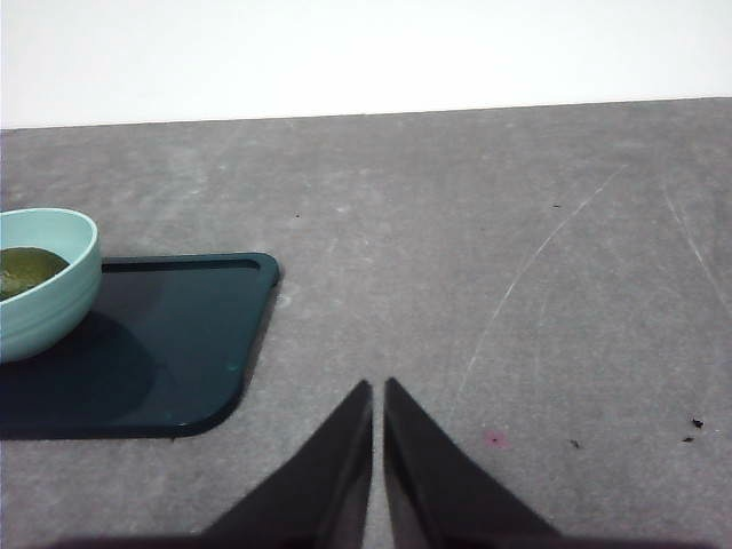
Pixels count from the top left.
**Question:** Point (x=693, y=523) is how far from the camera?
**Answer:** 209 mm

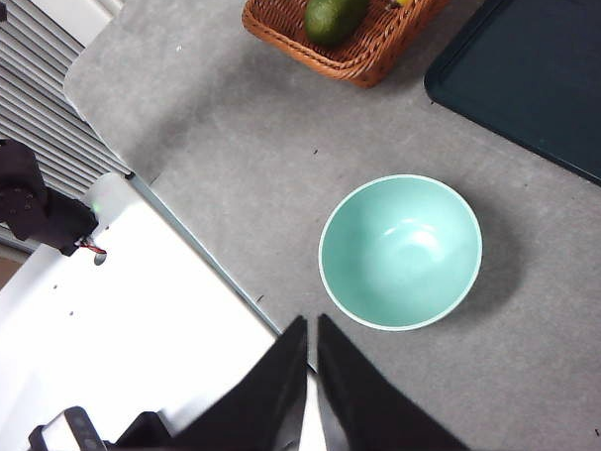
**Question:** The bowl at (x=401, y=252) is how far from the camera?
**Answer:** 375 mm

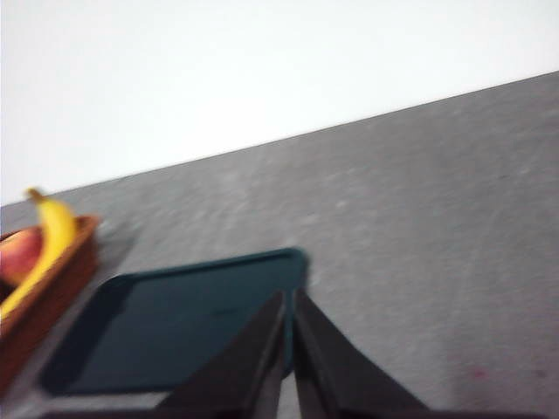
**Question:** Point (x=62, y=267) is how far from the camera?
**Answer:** 464 mm

